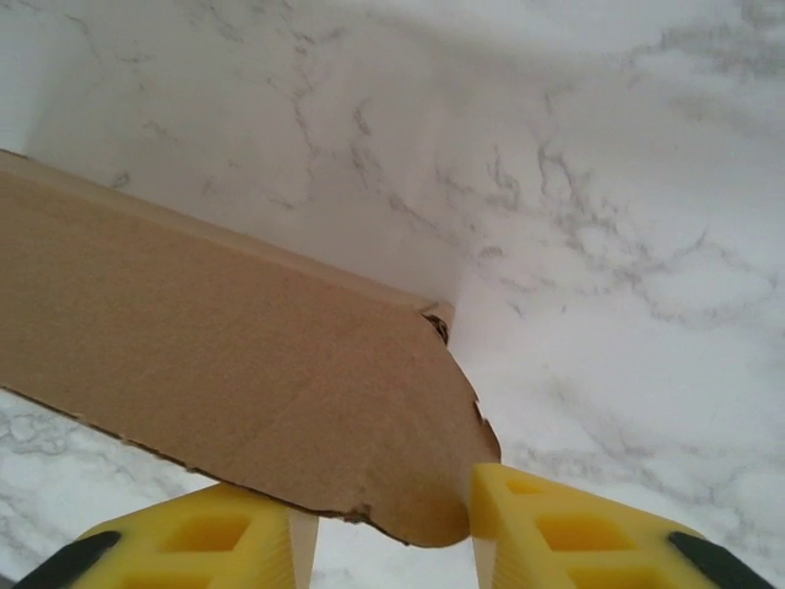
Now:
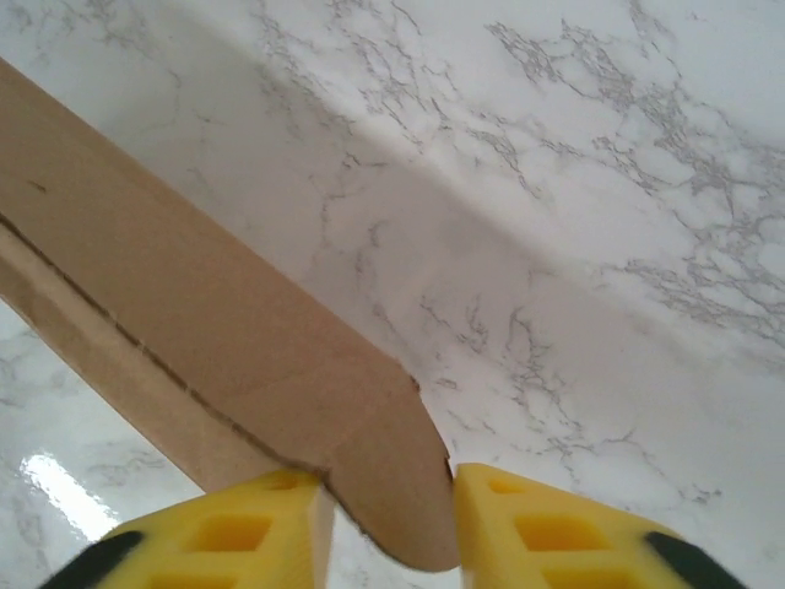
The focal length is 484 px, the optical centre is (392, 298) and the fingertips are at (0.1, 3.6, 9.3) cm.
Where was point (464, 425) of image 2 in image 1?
[521, 288]
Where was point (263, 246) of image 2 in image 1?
[253, 179]
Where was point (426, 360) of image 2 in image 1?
[461, 236]
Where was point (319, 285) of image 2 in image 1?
[325, 199]
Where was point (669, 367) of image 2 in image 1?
[736, 147]
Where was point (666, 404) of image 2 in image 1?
[740, 191]
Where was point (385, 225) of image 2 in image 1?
[369, 103]
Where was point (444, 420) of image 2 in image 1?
[499, 291]
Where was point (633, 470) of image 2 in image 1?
[714, 275]
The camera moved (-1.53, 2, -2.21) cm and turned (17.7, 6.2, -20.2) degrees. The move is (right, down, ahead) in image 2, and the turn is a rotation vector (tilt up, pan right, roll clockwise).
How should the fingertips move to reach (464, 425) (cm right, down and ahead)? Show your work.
Match in image 1: (521, 288)
Lens distortion: small
With the camera's turn undone = (521, 288) rotated by (-17.7, -6.2, 20.2) degrees = (441, 475)
Disparity in y = 475 - 425 = 50 px
Pixels from centre = 475 - 298 = 177 px
Depth = (focal length * move down - pixels from centre * move ahead) / disparity = (484 * 2 - 177 * (-2.21)) / 50 = (968 - (-391.17)) / 50 = 1359.17 / 50 = 27.2 cm
Right of the camera = (x - centre x) * depth / focal length = (464 - 392) * 27.2 / 484 = 4.0 cm
Down from the camera = (y - centre y) * depth / focal length = (425 - 298) * 27.2 / 484 = 7.1 cm
From the fingertips = (right, down, depth) - fingertips = (4.0, 7.1, 27.2) - (0.1, 3.6, 9.3) = (3.9, 3.5, 17.9) cm
Is that point where the fingertips would close? no
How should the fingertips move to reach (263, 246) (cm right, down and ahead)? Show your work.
Match in image 1: (253, 179)
Lens distortion: small
With the camera's turn undone = (253, 179) rotated by (-17.7, -6.2, 20.2) degrees = (226, 277)
Disparity in x = 226 - 263 = -37 px
Pixels from centre = 226 - 392 = -166 px
Depth = (focal length * move right - pixels from centre * move ahead) / disparity = (484 * (-1.53) - (-166) * (-2.21)) / (-37) = (-740.52 - 366.86) / (-37) = -1107.38 / (-37) = 29.9 cm
Right of the camera = (x - centre x) * depth / focal length = (263 - 392) * 29.9 / 484 = -8.0 cm
Down from the camera = (y - centre y) * depth / focal length = (246 - 298) * 29.9 / 484 = -3.2 cm
From the fingertips = (right, down, depth) - fingertips = (-8.0, -3.2, 29.9) - (0.1, 3.6, 9.3) = (-8.1, -6.8, 20.6) cm
Is that point where the fingertips would close? no
